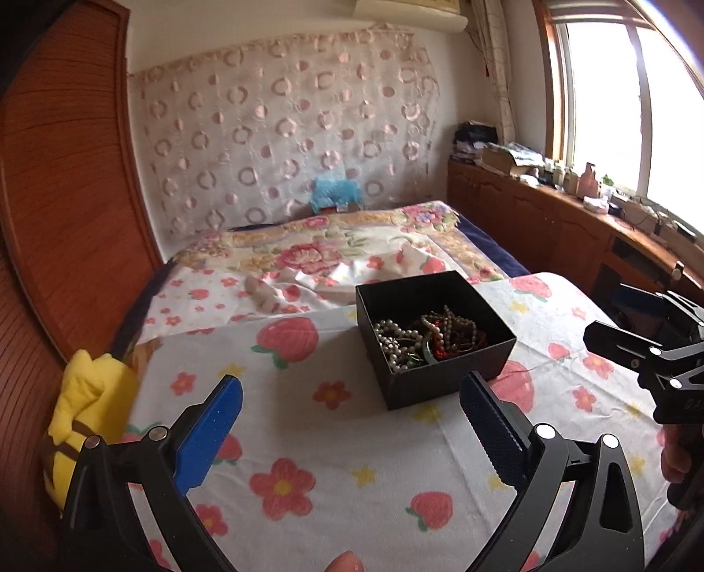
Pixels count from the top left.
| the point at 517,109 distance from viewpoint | 1459 mm |
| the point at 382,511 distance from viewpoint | 147 mm |
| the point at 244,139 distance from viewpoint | 1612 mm |
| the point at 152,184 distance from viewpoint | 1553 mm |
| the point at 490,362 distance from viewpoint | 219 mm |
